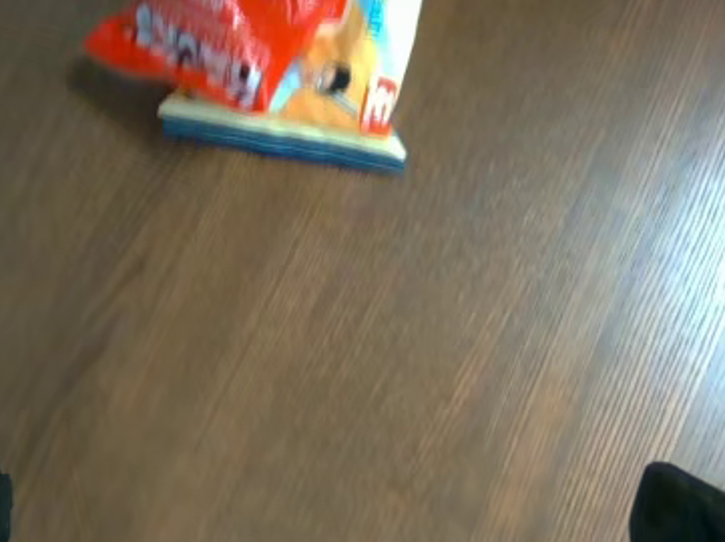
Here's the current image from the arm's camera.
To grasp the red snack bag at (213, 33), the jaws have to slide left.
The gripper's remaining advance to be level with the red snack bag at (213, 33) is 25.8 centimetres.
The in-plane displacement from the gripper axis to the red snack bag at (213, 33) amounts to 5.2 centimetres left and 3.8 centimetres up.
